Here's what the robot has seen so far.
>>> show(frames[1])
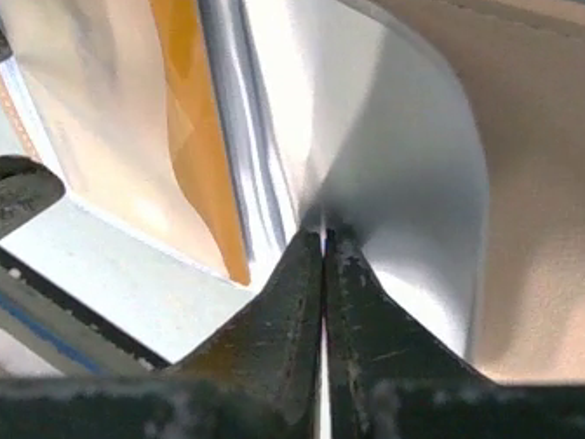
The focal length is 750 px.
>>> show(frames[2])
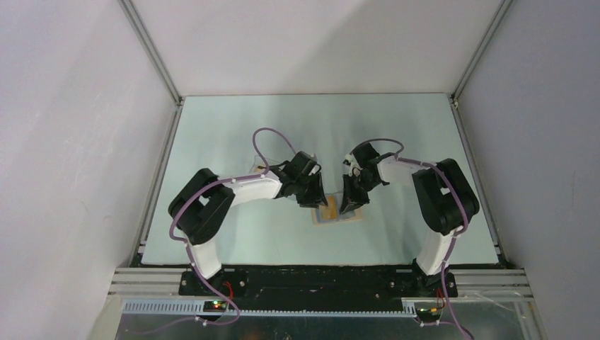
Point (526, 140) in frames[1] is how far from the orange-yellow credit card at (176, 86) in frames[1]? My estimate is 64 mm.
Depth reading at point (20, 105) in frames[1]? Close to 181 mm.
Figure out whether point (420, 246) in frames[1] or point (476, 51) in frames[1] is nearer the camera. Point (476, 51) in frames[1] is nearer.
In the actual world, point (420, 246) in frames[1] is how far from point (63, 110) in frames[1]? Close to 88 mm.
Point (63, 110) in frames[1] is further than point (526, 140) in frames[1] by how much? 72 mm farther.
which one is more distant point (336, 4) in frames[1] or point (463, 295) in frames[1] I'd go with point (463, 295) in frames[1].
